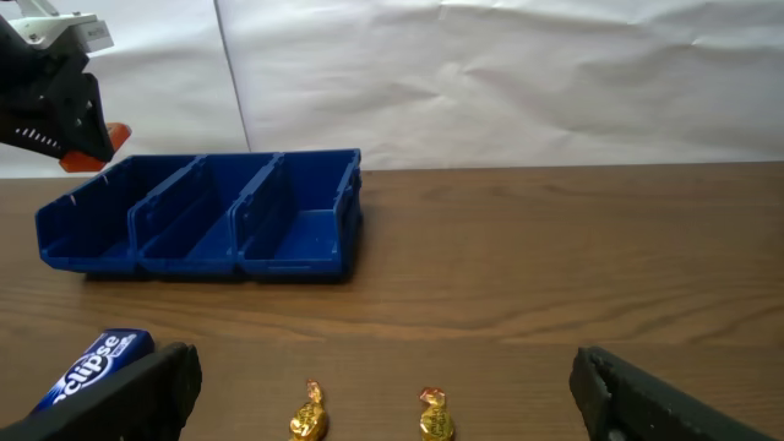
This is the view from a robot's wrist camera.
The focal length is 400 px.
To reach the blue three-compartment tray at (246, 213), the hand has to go left.
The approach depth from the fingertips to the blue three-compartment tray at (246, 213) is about 10.3 in.
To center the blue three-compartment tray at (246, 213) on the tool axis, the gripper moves 5.5 in left and 3.8 in down.
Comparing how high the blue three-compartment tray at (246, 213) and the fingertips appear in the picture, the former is higher.
